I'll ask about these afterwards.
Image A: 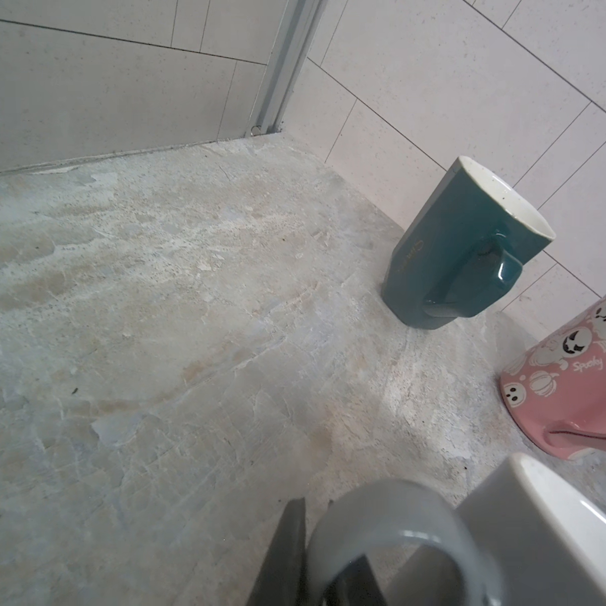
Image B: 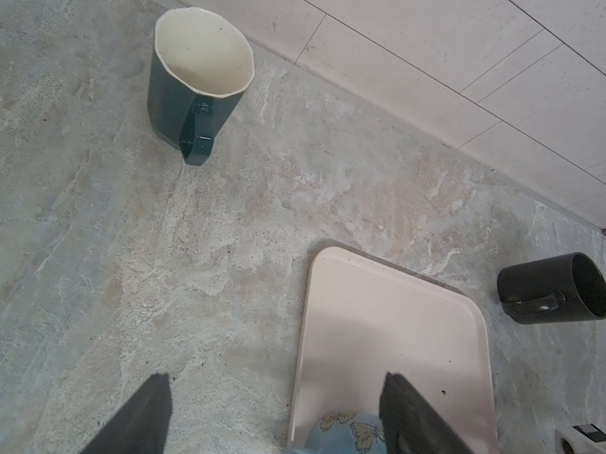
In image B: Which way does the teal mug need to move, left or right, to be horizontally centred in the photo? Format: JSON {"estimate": "right"}
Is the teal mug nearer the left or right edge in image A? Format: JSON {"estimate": "right"}
